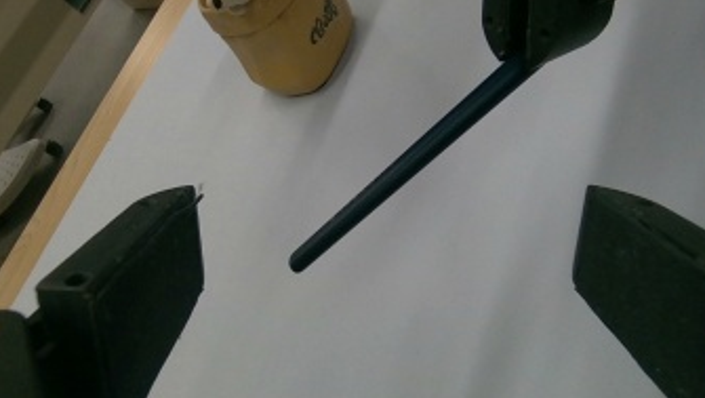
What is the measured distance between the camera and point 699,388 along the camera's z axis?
0.070 metres

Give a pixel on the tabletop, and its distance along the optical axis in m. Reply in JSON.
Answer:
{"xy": [442, 331], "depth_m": 0.203}

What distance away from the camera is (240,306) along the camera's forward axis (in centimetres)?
25.9

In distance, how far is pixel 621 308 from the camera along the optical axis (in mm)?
87

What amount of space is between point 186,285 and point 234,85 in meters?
0.283

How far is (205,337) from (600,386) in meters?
0.198

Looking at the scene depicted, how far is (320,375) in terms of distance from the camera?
22.1 centimetres

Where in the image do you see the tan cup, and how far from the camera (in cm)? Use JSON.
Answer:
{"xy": [278, 17], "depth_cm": 25.5}

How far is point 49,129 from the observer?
1807 mm

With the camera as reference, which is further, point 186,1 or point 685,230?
point 186,1

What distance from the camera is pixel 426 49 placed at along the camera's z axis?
273 millimetres

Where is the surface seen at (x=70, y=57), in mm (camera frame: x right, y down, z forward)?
(-1278, -639, 2005)

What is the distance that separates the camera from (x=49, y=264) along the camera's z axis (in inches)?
14.23

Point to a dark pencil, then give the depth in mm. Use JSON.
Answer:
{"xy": [411, 156], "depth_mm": 128}

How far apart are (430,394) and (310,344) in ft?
0.212

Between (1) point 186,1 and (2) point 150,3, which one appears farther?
(2) point 150,3

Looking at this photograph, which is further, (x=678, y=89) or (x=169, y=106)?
(x=169, y=106)

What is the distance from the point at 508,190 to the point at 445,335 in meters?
0.073

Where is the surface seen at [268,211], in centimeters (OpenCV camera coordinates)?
(-5.1, 0.8, 27.8)

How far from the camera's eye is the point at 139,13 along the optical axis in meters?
1.865
